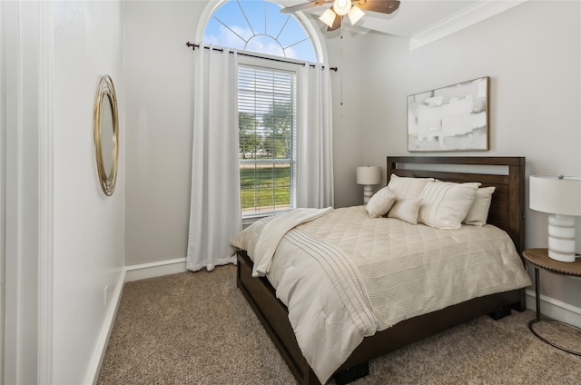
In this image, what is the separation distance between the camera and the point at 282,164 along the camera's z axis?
3820 millimetres

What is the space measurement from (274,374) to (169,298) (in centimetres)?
140

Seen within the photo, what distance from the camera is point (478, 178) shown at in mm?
2678

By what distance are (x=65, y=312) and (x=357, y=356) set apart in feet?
4.64

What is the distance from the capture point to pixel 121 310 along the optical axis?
7.87 ft

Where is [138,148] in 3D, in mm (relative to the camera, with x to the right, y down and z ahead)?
(-1595, -462, 3012)

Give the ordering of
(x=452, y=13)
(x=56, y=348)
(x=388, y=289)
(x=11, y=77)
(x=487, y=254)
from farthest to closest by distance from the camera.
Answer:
(x=452, y=13), (x=487, y=254), (x=388, y=289), (x=56, y=348), (x=11, y=77)

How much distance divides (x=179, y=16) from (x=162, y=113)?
107 cm

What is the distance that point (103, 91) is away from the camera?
1.87m

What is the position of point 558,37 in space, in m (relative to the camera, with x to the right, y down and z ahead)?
(2.03, -1.17, 2.18)

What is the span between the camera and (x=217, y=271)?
324 cm

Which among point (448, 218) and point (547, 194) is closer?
point (547, 194)

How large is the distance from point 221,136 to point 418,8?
7.65 feet

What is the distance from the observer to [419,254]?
1.82m

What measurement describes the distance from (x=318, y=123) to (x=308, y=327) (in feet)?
9.17

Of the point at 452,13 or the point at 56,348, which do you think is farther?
the point at 452,13

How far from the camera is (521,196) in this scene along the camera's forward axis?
92.3 inches

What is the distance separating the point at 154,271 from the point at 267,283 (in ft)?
5.56

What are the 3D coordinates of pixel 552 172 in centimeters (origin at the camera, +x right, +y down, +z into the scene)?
(204, -16, 224)

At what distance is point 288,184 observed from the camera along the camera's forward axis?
3871 mm

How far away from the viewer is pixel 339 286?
1.49 meters

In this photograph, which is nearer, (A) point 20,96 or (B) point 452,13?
(A) point 20,96

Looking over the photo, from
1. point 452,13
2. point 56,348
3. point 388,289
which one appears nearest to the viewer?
point 56,348
